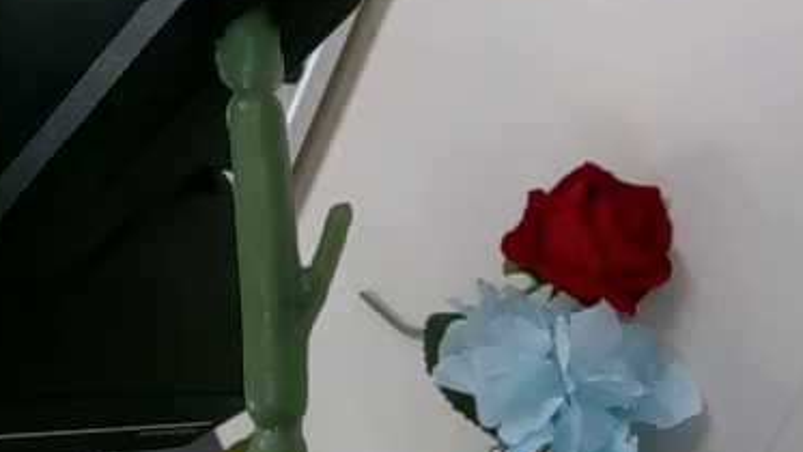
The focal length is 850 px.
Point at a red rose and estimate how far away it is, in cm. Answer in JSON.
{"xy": [595, 233], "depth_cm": 43.1}
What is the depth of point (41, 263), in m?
0.109
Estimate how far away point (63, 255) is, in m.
0.110
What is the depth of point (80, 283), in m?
0.120
